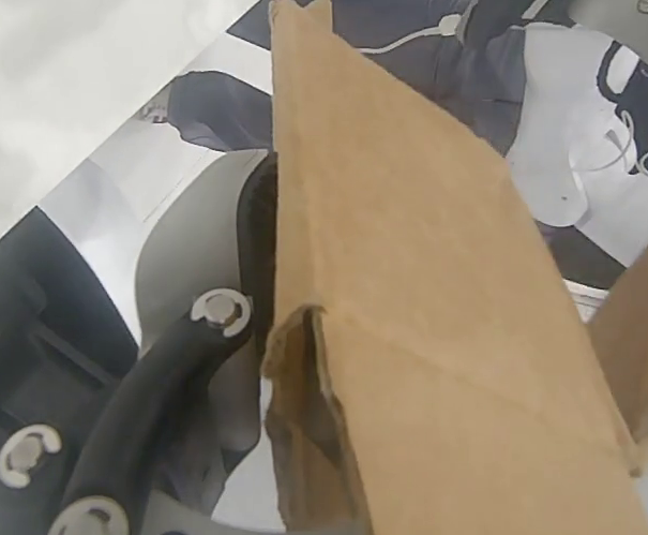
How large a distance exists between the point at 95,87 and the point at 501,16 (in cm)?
22.8

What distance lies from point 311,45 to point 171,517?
9.1 cm

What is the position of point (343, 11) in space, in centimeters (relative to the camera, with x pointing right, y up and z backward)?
(3.6, 45.3, -86.8)

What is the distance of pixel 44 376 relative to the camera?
27.60 inches

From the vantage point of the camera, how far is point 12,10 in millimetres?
223

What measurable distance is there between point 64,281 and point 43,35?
1.758ft

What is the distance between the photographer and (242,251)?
0.100m

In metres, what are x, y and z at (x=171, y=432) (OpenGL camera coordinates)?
(-0.022, -0.024, -0.076)

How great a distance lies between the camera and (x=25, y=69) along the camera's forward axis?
239mm

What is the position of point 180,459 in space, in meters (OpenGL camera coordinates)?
(-0.021, -0.028, -0.077)

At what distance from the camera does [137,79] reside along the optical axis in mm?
320

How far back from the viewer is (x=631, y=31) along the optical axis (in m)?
0.212

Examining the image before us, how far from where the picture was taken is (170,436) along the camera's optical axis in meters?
0.076

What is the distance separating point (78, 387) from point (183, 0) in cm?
58.6

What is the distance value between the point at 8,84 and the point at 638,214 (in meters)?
0.563

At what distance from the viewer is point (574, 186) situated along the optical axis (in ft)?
1.729

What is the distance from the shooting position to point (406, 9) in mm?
837

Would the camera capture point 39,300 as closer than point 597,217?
No
